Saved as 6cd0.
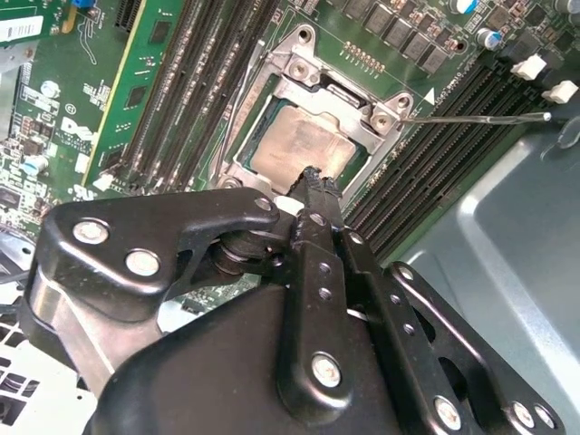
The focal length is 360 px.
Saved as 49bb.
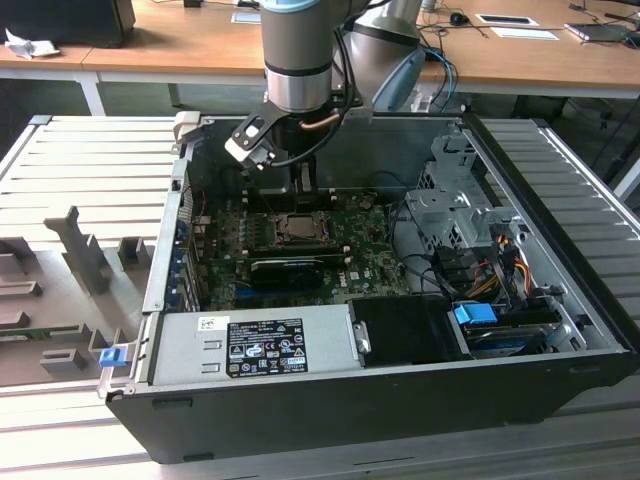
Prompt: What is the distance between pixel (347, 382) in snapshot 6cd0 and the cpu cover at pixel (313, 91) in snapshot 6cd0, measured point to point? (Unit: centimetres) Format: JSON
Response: {"estimate_cm": 13.4}

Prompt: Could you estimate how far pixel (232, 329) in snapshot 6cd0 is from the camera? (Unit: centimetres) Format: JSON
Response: {"estimate_cm": 6.9}

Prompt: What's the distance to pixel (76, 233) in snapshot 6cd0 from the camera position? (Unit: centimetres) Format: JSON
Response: {"estimate_cm": 6.7}

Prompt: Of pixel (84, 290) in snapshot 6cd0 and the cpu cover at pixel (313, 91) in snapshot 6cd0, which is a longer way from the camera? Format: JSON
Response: {"estimate": "cpu cover at pixel (313, 91) in snapshot 6cd0"}

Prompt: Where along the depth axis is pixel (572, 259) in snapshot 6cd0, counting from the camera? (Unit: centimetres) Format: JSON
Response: {"estimate_cm": 13.8}

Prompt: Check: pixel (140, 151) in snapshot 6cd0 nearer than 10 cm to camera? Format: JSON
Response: {"estimate": false}

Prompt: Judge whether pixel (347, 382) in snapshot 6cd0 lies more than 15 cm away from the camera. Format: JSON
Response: {"estimate": false}

